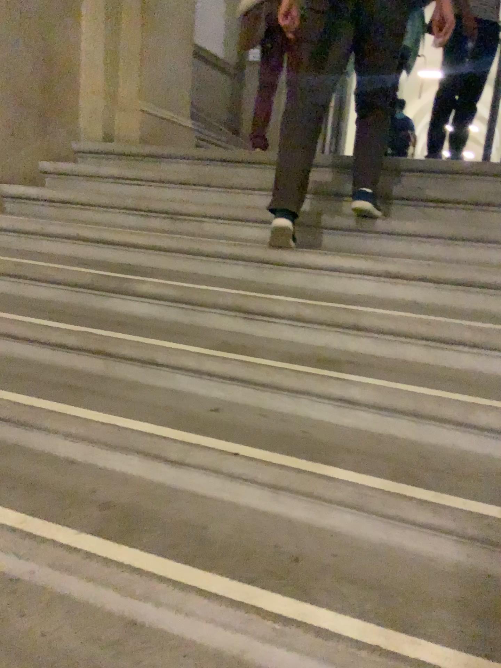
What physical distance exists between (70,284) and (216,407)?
3.27 ft

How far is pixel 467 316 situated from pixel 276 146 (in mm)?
955

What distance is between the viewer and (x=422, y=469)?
1395mm

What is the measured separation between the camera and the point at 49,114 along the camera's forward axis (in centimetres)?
334

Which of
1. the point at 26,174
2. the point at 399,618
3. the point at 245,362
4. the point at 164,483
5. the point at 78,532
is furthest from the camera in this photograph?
the point at 26,174

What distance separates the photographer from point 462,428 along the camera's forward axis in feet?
5.02

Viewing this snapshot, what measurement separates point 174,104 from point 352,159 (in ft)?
7.23

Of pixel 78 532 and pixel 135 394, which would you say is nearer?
pixel 78 532

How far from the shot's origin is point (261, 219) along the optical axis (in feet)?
8.49

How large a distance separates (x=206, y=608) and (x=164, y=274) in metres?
1.42

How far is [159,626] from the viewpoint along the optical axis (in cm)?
123

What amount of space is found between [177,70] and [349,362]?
10.6 ft

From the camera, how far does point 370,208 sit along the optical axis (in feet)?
7.73

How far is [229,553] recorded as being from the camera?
4.09 ft

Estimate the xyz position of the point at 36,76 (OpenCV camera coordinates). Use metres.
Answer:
(-1.24, -1.46, 3.21)

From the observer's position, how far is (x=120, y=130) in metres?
3.62

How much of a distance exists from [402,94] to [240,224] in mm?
1804

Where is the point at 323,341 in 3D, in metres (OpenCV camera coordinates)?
(0.25, 0.05, 1.88)

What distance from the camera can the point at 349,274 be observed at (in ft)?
7.11

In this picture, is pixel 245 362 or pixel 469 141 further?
pixel 469 141

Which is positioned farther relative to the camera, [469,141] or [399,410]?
[469,141]

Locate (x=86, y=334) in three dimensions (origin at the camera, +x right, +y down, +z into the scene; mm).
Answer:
(-585, 26, 1973)

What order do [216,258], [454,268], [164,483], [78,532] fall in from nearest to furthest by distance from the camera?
[78,532] → [164,483] → [454,268] → [216,258]
